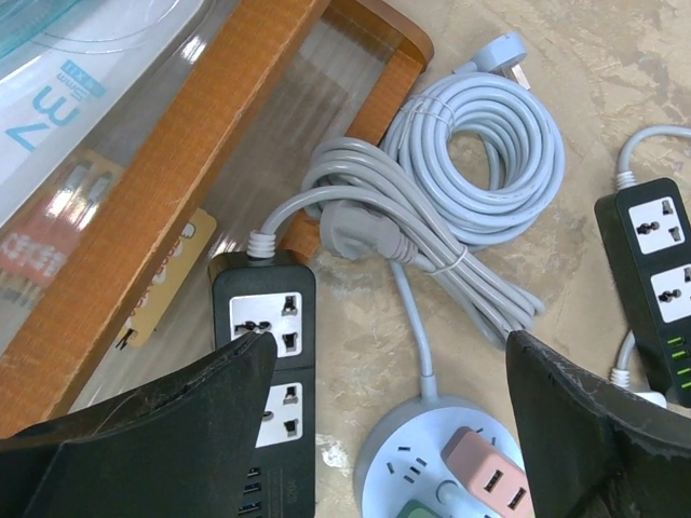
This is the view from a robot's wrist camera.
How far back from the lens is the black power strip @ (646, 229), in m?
0.320

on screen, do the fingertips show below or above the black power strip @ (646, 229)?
below

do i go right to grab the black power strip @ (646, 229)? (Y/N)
Y

